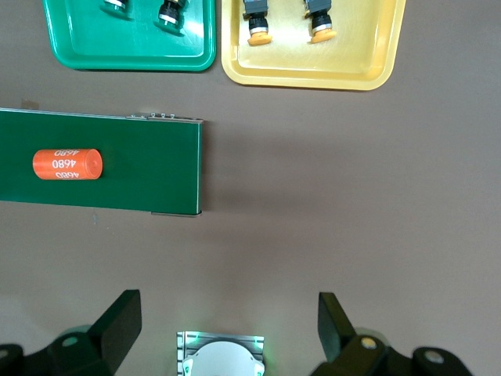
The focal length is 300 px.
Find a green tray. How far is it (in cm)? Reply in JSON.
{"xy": [89, 39], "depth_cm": 47.9}
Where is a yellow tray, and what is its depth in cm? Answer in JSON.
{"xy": [355, 60], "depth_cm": 48.5}
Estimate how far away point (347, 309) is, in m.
0.65
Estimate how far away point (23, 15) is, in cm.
46.9
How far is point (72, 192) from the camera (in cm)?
49.2
